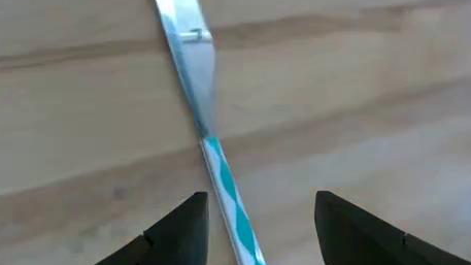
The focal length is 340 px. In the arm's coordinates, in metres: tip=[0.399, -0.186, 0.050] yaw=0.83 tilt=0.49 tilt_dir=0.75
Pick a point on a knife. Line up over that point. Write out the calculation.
Knife: at (175, 2)
Where the gripper would land: (202, 152)
Gap right in the picture ≈ -0.006 m
Gap up in the picture ≈ 0.062 m
Picture right, in the arm's axes = (cos(yaw), sin(yaw)) = (cos(0.83), sin(0.83)) = (0.675, 0.738)
Picture up, in the arm's axes = (-sin(yaw), cos(yaw)) = (-0.738, 0.675)
Move = gap right × picture right + gap up × picture up = -0.006 × (0.675, 0.738) + 0.062 × (-0.738, 0.675) = (-0.050, 0.037) m
New position = tip + move = (0.399, -0.186) + (-0.050, 0.037) = (0.349, -0.149) m
Length of the move = √((-0.050)² + 0.037²) = 0.062 m
Lined up to begin with (within 0.02 m)? 0.062 ≥ 0.02, so no
